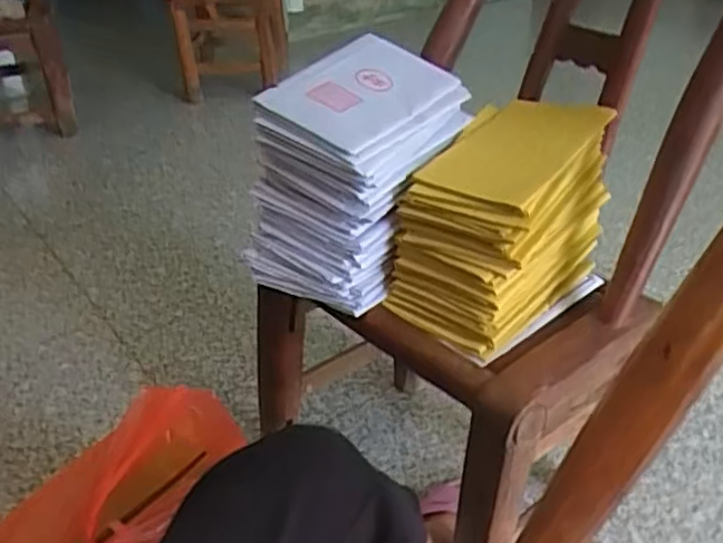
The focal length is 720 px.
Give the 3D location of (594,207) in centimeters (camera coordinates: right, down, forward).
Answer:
(24.7, -6.8, 76.0)

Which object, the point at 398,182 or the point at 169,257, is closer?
the point at 398,182

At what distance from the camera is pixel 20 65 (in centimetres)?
186.8

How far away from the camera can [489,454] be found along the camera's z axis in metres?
0.64

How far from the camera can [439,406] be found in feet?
3.53

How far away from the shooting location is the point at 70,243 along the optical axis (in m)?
1.43

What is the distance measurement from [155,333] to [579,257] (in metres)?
0.72

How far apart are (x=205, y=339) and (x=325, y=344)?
0.20 meters

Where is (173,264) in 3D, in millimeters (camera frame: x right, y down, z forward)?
(-366, -14, 1394)

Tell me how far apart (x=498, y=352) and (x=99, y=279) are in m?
0.90

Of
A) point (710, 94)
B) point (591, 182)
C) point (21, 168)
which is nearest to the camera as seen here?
point (710, 94)

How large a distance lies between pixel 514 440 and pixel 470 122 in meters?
0.36

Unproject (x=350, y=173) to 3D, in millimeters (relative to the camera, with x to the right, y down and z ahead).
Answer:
(-10, -89, 655)

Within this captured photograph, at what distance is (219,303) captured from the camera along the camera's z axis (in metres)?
1.28

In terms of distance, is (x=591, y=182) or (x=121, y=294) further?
(x=121, y=294)

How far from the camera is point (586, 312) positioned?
71.1 cm

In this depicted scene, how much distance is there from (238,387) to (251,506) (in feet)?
2.27

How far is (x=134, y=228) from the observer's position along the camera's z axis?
151.9 cm

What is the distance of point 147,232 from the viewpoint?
1504 millimetres

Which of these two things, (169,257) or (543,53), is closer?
(543,53)

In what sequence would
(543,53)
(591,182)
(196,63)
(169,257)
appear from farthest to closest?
(196,63) → (169,257) → (543,53) → (591,182)

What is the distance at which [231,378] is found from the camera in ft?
3.63

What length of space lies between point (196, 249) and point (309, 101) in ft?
2.62
